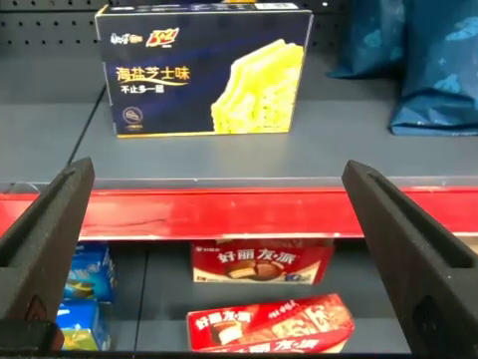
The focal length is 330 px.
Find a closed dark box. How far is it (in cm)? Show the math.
Pixel: (201, 69)
Endpoints: (104, 72), (303, 66)
Size in pixels = √((303 - 104)² + (72 - 66)²) = 199 px
Actual size ≈ 18.1 cm
Depth = focal length × actual size / size in pixels = 330 × 18.1 / 199 = 30.0 cm
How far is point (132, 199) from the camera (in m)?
0.263
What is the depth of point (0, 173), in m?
0.289
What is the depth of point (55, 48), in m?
0.482
